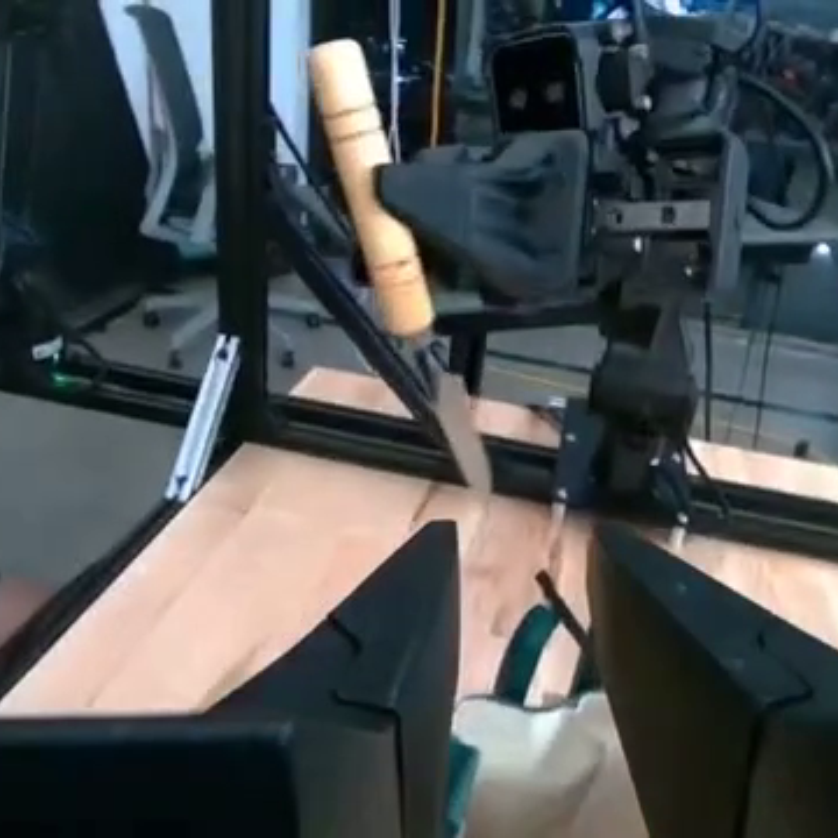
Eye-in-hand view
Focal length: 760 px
In the wrist camera image, pointing straight at the wooden-handled trowel near (338, 61) requires the gripper to move up.
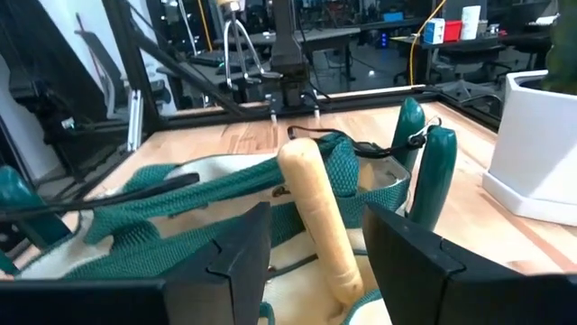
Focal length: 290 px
In the wrist camera image, pointing straight at the wooden handle near (299, 158) requires the gripper to move up.
